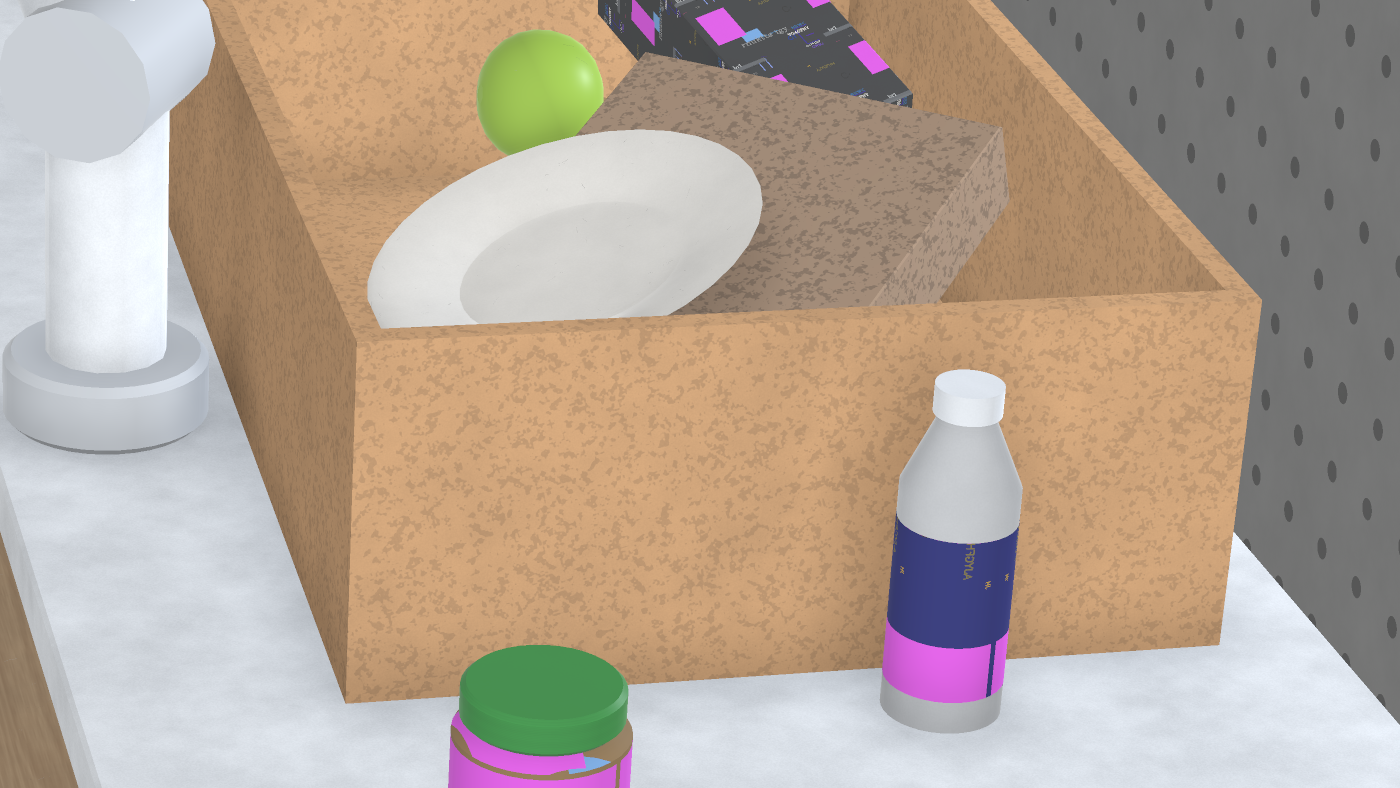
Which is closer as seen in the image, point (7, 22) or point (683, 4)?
point (683, 4)

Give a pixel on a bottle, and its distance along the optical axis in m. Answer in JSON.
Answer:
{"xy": [953, 564], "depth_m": 1.861}

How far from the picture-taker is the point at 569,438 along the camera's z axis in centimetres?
185.9

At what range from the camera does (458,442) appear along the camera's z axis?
1.847 meters

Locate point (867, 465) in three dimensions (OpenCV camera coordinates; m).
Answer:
(0.072, 0.031, 1.901)

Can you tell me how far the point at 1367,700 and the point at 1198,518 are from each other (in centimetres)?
10.9

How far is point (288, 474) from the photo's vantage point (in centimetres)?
200.5

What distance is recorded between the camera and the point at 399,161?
2429 millimetres

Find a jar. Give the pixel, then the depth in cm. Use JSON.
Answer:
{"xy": [541, 722], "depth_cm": 156.8}

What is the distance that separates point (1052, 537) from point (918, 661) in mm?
98

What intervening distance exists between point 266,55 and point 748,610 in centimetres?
60.1

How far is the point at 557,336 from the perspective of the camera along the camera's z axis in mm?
1838

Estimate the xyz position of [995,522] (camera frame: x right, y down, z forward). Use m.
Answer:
(0.125, 0.054, 1.857)

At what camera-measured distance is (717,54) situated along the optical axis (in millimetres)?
2173

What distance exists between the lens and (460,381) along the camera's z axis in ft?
6.022

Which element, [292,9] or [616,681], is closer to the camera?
[616,681]

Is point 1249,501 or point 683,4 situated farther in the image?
point 1249,501

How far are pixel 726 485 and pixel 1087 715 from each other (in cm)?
19.0

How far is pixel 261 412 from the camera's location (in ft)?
6.806
